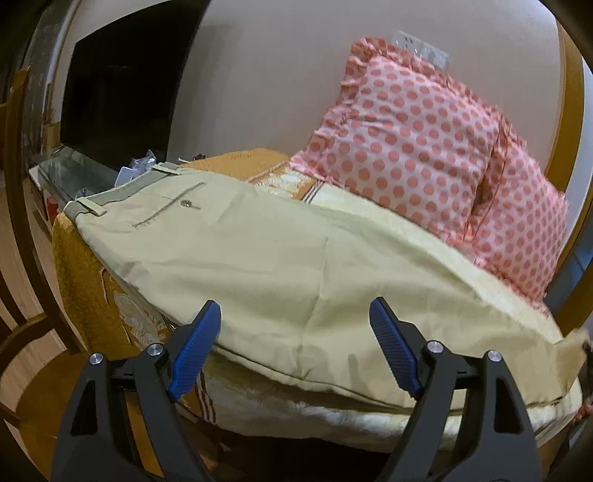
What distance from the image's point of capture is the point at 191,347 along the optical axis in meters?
0.075

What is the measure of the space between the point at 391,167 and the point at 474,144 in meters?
0.264

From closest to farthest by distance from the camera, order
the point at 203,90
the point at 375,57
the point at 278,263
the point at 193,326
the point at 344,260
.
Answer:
1. the point at 193,326
2. the point at 278,263
3. the point at 344,260
4. the point at 375,57
5. the point at 203,90

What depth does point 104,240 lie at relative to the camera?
0.127 m

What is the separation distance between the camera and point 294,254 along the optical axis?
0.200 m

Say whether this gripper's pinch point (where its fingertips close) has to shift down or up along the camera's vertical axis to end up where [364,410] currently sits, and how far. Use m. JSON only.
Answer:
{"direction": "down", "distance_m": 0.073}

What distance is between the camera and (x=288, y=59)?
0.531 metres

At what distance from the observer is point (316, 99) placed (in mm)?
573

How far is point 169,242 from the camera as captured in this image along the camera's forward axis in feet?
0.520

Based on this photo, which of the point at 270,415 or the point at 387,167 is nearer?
the point at 270,415

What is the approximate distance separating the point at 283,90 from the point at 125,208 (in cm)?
61.4

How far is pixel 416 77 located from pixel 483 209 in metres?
0.415

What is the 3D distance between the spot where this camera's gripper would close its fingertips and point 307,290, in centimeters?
3.6

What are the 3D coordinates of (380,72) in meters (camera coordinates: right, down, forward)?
(0.219, -0.442, 0.435)

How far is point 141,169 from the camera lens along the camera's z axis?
54.4cm

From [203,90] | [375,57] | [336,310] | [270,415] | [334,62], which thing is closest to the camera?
[270,415]

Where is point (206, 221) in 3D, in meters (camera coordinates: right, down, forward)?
(-0.084, -0.021, 0.201)

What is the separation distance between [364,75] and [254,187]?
18.47 inches

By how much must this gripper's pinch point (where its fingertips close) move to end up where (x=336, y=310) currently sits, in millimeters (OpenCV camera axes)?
(30, 15, 32)

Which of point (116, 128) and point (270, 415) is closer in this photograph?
point (270, 415)

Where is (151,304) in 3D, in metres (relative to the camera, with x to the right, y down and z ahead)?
(-0.087, 0.037, 0.114)

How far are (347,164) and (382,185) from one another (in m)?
0.095

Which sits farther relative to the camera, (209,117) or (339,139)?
(209,117)

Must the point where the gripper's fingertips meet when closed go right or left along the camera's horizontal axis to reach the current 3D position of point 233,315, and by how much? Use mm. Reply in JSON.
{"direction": "left", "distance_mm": 37}

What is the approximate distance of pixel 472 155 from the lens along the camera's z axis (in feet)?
1.383

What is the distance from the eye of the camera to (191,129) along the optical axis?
0.719 meters

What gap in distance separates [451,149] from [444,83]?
219 mm
